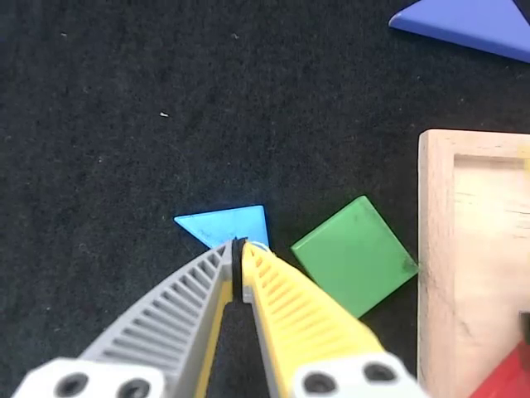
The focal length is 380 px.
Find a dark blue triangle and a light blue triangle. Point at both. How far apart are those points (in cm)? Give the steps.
Dark blue triangle: pixel (471, 25), depth ≈ 15.4 cm
Light blue triangle: pixel (224, 225), depth ≈ 14.1 cm
Offset across the image ≈ 12.8 cm
Depth offset = 15.4 - 14.1 = 1.3 cm
Distance = √(offset across the image² + depth offset²) = √(12.8² + 1.3²) = 12.9 cm
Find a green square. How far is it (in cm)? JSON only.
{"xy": [354, 255], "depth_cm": 14.0}
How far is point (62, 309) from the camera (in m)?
0.14
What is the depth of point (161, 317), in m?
0.09
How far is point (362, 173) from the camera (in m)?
0.15
